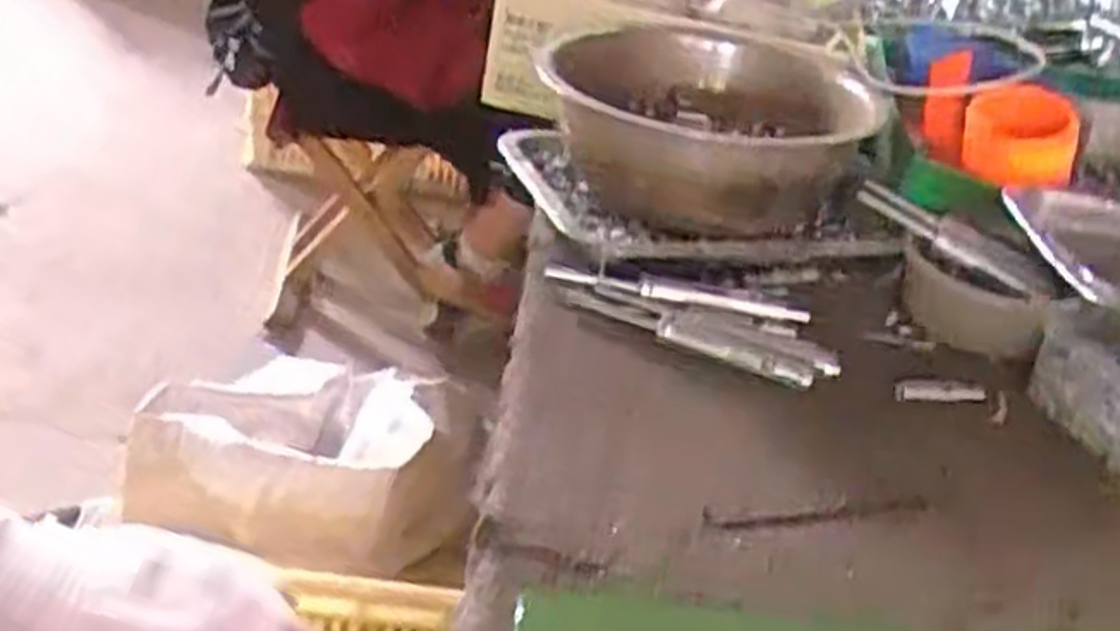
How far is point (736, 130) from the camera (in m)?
0.69
